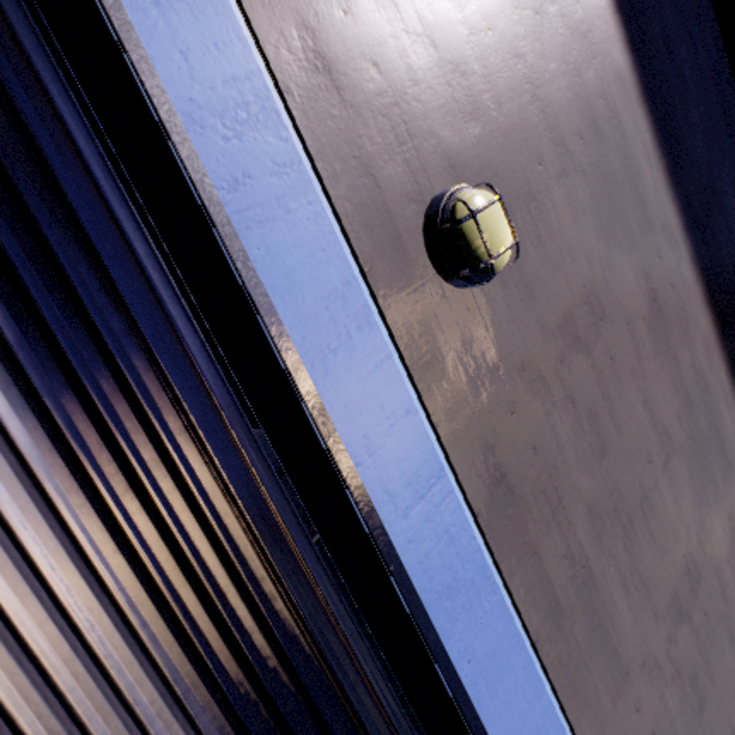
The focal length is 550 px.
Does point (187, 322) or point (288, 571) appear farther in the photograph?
point (288, 571)

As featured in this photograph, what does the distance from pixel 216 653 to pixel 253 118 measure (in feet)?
6.64

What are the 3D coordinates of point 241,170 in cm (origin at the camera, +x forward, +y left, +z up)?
(189, 46, 71)

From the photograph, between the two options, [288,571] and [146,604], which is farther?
[288,571]

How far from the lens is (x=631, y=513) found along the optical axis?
350 cm

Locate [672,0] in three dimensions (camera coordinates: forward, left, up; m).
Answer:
(4.41, -2.41, 2.94)

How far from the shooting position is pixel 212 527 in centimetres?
213

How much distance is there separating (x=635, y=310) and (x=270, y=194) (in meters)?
2.71

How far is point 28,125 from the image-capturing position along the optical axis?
1.74 meters

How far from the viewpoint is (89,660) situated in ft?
6.01

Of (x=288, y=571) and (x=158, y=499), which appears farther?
(x=288, y=571)

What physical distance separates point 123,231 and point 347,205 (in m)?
0.88

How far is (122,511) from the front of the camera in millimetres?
1911

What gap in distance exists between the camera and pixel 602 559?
327 cm

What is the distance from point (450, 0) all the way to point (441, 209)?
117 centimetres

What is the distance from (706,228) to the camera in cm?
452

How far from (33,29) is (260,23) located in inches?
33.3

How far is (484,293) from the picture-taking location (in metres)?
2.73

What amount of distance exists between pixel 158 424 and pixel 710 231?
4536 millimetres

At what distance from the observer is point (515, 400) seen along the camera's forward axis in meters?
2.84

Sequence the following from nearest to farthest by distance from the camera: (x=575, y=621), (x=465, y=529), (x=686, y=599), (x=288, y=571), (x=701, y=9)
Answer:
1. (x=288, y=571)
2. (x=465, y=529)
3. (x=575, y=621)
4. (x=686, y=599)
5. (x=701, y=9)

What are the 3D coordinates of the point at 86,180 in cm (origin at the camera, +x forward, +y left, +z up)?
(188, 103, 69)

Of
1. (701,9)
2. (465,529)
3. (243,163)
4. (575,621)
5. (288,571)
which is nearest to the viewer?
(243,163)
